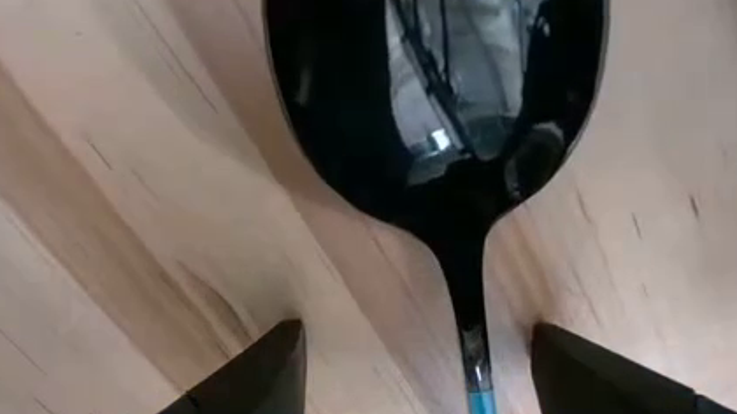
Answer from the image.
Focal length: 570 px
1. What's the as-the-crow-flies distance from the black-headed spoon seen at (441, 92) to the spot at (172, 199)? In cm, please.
4.3
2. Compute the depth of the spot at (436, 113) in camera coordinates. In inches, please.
3.1
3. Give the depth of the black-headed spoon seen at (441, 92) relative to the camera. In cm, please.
7.7
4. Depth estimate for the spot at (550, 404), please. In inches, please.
3.7
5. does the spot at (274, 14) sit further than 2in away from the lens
yes
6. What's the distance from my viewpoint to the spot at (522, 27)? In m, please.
0.074
